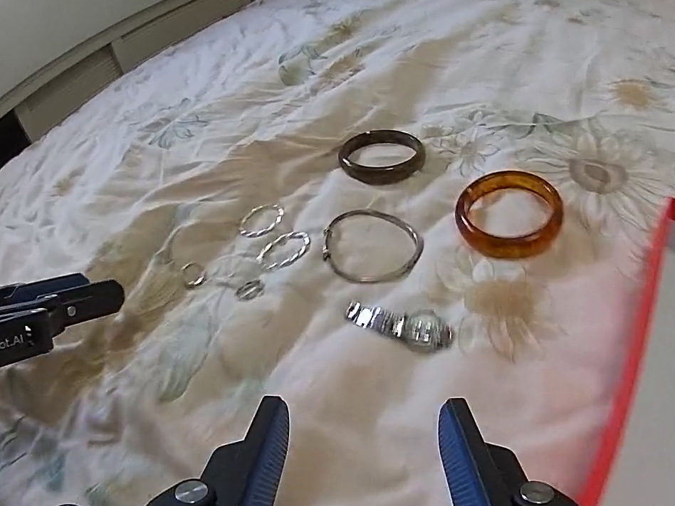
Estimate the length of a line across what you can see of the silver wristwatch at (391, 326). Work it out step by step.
Physical size ~ 5.9 cm
Edges: (352, 323), (452, 333)
Apparent size = sqrt((452 - 352)**2 + (333 - 323)**2) = 100 px
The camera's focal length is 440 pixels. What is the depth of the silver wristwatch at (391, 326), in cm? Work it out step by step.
Depth = focal length * physical size / apparent size = 440 * 5.9 / 100 = 26.0 cm
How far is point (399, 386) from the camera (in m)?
0.230
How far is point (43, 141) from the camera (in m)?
0.685
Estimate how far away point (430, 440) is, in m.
0.206
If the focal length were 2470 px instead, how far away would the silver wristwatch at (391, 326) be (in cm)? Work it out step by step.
Depth = focal length * physical size / apparent size = 2470 * 5.9 / 100 = 145.7 cm
